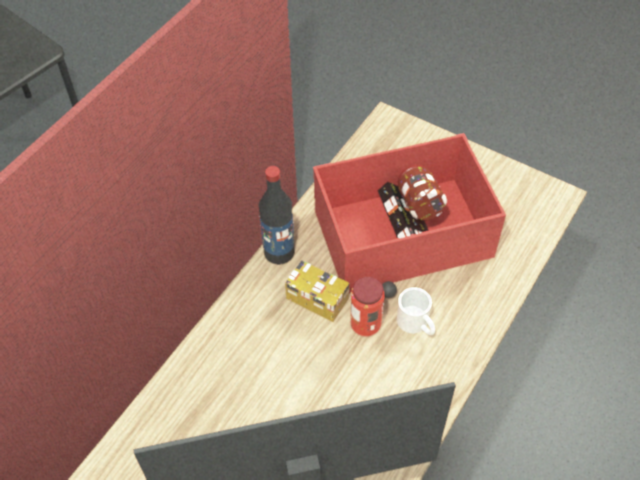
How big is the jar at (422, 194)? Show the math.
Physical size: about 14.1 cm
Edge pixels: (408, 166), (434, 217)
Size in the image = sqrt((434 - 408)^2 + (217 - 166)^2) = 57 px
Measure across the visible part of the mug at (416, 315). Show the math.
Physical size: about 9.9 cm
Edge pixels: (416, 288), (416, 332)
Size in the image = 332 - 288 = 44 px
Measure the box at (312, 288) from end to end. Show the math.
Physical size: about 14.2 cm
Edge pixels: (289, 276), (344, 304)
Size in the image = sqrt((344 - 289)^2 + (304 - 276)^2) = 62 px
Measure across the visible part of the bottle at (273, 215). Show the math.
Physical size: about 7.2 cm
Edge pixels: (260, 216), (292, 214)
Size in the image = sqrt((292 - 260)^2 + (216 - 214)^2) = 32 px
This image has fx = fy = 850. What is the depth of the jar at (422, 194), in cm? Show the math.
Depth = focal length * physical size / size in the image = 850 * 14.1 / 57 = 210.3 cm
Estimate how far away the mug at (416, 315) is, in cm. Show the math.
Depth = focal length * physical size / size in the image = 850 * 9.9 / 44 = 191.2 cm
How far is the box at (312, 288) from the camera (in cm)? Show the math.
Depth = focal length * physical size / size in the image = 850 * 14.2 / 62 = 194.7 cm
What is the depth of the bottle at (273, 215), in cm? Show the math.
Depth = focal length * physical size / size in the image = 850 * 7.2 / 32 = 191.2 cm
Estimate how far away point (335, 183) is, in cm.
208.2
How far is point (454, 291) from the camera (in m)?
2.013
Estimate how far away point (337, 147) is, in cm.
334.1
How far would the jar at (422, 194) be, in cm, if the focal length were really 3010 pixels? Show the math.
Depth = focal length * physical size / size in the image = 3010 * 14.1 / 57 = 744.6 cm
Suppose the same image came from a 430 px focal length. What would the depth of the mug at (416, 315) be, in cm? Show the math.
Depth = focal length * physical size / size in the image = 430 * 9.9 / 44 = 96.8 cm
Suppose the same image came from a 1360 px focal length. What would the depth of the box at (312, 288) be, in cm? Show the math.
Depth = focal length * physical size / size in the image = 1360 * 14.2 / 62 = 311.5 cm
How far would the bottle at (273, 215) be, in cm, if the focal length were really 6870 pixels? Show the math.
Depth = focal length * physical size / size in the image = 6870 * 7.2 / 32 = 1545.8 cm
